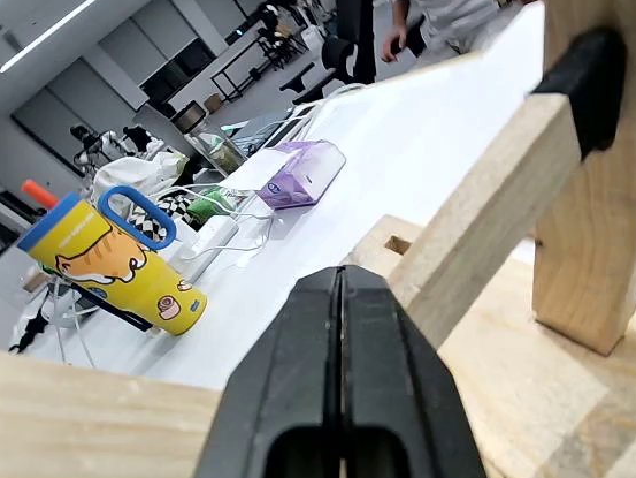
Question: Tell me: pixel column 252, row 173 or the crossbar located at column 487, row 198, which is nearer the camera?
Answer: The crossbar located at column 487, row 198.

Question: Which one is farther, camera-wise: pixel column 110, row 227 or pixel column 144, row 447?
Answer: Pixel column 110, row 227.

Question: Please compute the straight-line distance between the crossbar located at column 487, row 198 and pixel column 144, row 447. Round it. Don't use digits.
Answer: Ten centimetres.

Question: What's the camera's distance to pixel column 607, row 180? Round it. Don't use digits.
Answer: Eleven centimetres.

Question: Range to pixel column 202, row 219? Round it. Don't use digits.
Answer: Sixty-eight centimetres.

